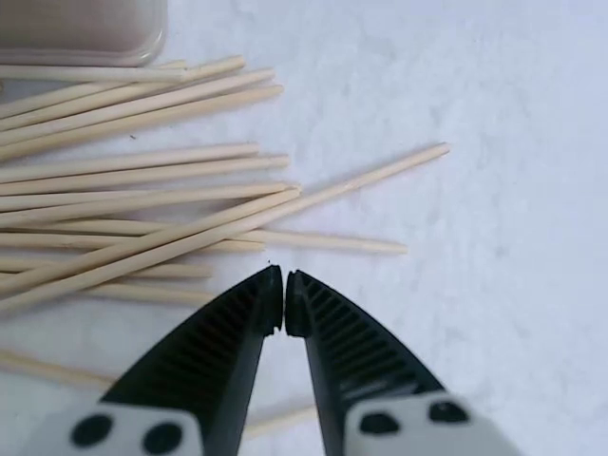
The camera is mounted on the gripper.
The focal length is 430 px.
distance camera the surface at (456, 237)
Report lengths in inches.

The depth is 7.7 inches.

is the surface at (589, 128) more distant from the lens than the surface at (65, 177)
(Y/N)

Y

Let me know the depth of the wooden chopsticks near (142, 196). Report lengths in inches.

About 6.9 inches.

